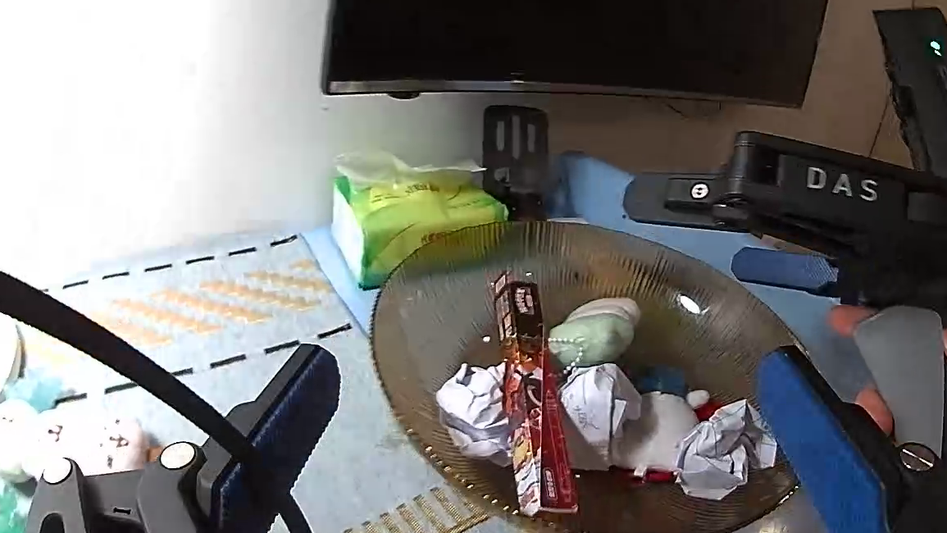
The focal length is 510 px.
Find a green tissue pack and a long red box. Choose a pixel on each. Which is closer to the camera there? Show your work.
Green tissue pack: pixel (412, 220), depth ≈ 39.1 cm
Long red box: pixel (533, 418), depth ≈ 23.4 cm
Compare the depths: 23.4 < 39.1
Closer: long red box
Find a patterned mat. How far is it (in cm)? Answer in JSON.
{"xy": [223, 279], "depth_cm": 33.8}
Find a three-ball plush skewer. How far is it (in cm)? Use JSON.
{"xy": [598, 323], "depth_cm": 30.0}
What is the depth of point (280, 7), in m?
0.341
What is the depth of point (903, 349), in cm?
14.2
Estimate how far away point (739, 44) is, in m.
0.616
